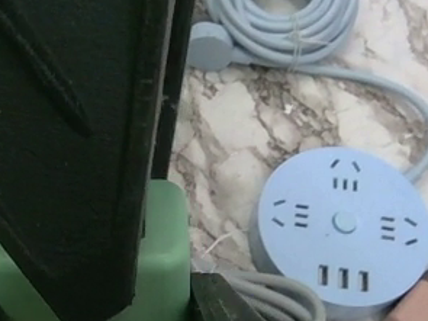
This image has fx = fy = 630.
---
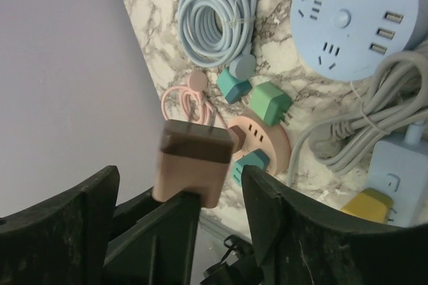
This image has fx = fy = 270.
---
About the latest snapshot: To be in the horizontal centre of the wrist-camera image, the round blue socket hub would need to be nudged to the left.
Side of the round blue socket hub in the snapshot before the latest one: right.
